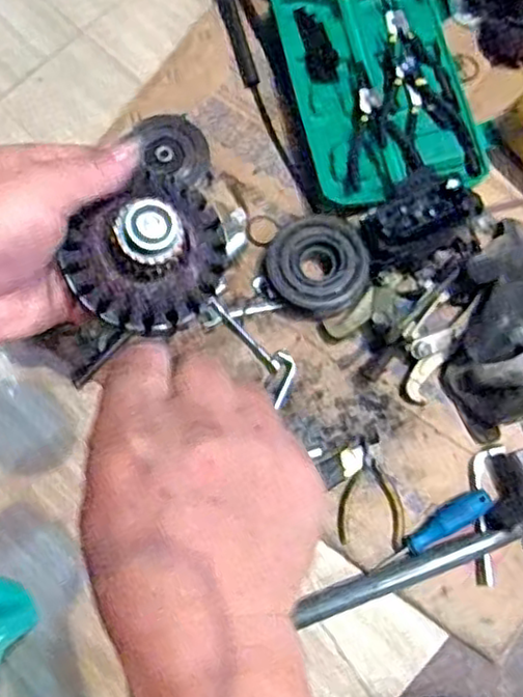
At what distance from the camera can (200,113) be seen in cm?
89.1

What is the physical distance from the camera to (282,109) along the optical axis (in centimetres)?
90.0

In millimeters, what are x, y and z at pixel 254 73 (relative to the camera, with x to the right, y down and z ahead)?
(-8, -341, 901)

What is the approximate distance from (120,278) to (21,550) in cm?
51.3

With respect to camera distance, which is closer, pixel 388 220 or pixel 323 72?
pixel 388 220

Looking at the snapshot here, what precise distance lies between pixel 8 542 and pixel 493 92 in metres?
0.77

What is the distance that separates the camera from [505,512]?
735 millimetres

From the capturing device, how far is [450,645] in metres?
0.74

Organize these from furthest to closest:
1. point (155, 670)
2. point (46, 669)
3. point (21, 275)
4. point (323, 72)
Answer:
point (323, 72)
point (46, 669)
point (21, 275)
point (155, 670)

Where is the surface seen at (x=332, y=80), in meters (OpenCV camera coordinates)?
(0.086, -0.325, 0.883)

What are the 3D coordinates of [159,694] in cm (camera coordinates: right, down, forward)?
(-3.3, 11.1, 22.7)

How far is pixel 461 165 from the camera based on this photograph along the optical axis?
0.86m

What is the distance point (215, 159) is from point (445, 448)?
43.1 centimetres

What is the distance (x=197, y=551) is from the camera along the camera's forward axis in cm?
22.6

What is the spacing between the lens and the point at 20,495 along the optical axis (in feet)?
2.47

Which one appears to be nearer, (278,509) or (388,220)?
(278,509)

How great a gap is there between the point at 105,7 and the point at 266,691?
0.92 m

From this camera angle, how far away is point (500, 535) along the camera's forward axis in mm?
726

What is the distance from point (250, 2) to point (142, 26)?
14.1 cm

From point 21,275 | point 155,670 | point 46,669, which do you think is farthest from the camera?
point 46,669

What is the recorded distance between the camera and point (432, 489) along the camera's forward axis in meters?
0.77

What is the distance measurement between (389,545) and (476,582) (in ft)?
0.33

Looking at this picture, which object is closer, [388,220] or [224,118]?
[388,220]
